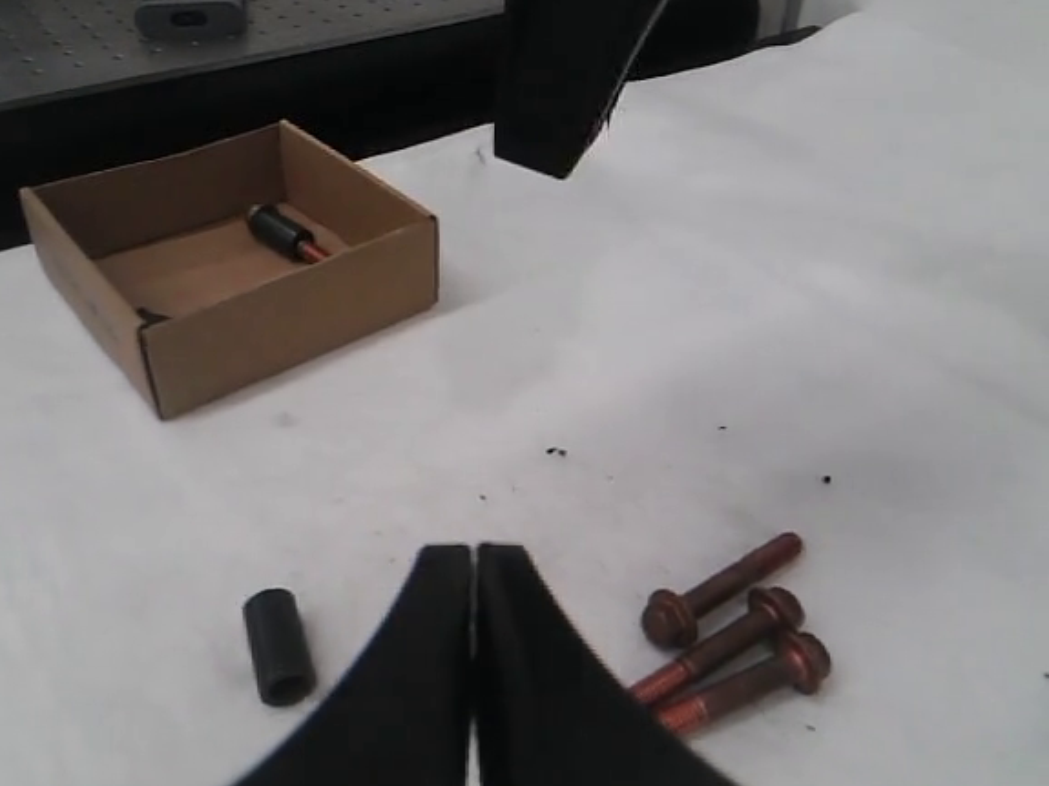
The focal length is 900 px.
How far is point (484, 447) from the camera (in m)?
0.373
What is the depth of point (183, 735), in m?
0.273
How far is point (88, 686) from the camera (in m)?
0.285
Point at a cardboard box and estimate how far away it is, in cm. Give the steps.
Position in the image: (285, 323)
Endpoints: (75, 313), (391, 186)
Size in pixels = √((391 - 75)² + (313 - 186)²) = 341 px
True size ≈ 16.2 cm
Depth = focal length × true size / size in pixels = 900 × 16.2 / 341 = 42.8 cm
